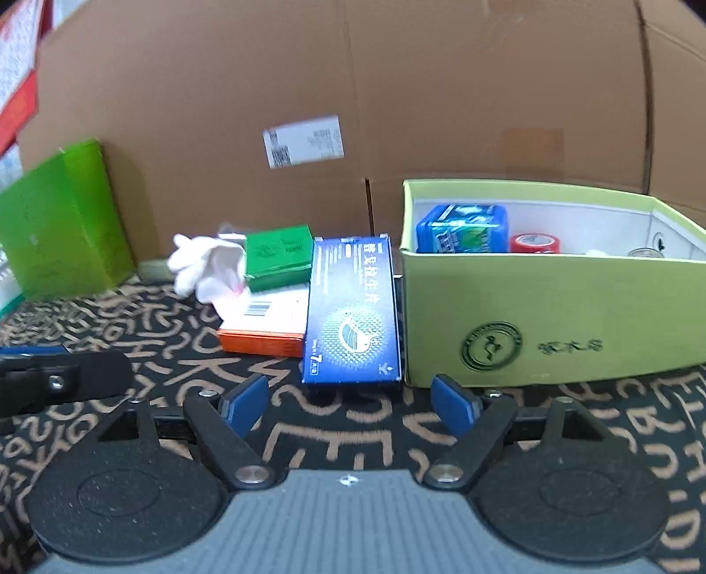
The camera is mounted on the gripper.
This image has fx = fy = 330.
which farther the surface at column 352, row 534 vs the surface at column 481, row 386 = the surface at column 481, row 386
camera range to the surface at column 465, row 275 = 0.14 m
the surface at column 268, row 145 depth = 0.31 m
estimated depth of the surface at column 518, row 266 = 0.14 m
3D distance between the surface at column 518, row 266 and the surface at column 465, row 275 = 0.03 m
